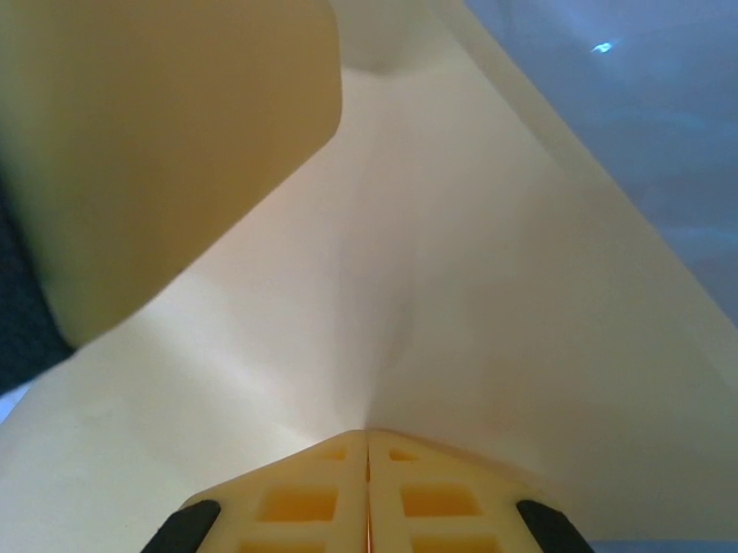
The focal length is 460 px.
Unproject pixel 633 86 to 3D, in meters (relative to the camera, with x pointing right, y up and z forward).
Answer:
(0.034, 0.025, 0.057)

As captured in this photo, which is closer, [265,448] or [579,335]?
[579,335]

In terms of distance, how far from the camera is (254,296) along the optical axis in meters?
0.093

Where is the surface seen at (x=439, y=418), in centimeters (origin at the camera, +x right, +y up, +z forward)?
(1.2, -2.4, 8.0)

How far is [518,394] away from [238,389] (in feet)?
0.205

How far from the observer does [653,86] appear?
0.056 meters

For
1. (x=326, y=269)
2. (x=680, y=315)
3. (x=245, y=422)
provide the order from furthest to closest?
1. (x=245, y=422)
2. (x=326, y=269)
3. (x=680, y=315)

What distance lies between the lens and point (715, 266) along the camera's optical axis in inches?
2.28

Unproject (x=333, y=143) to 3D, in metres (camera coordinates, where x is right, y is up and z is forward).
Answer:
(-0.006, 0.023, 0.075)

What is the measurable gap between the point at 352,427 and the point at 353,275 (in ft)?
0.110

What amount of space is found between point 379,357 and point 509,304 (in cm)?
2.7

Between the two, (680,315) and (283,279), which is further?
(283,279)

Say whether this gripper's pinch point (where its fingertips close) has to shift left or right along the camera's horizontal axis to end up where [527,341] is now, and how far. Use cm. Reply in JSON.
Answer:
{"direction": "right", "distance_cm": 2.3}

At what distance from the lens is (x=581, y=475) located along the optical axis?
0.227ft

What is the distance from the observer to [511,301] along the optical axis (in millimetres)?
67

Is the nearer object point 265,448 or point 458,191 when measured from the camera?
point 458,191

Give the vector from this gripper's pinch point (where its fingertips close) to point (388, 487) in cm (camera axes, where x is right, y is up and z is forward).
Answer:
(0.2, 0.5, -2.6)

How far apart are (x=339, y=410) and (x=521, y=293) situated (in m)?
0.046

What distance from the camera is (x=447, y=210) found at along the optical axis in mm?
68

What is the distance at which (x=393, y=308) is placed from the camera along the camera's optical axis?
7.8cm

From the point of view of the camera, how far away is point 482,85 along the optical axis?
6.1 cm

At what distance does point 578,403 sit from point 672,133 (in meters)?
0.039

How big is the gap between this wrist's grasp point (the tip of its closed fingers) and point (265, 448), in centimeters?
2.9

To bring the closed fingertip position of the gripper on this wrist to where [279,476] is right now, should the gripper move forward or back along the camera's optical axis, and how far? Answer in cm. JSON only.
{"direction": "back", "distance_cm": 2.2}

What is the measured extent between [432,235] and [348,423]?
0.146ft

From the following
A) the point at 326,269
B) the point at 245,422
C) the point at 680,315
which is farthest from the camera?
the point at 245,422

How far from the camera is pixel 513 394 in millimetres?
71
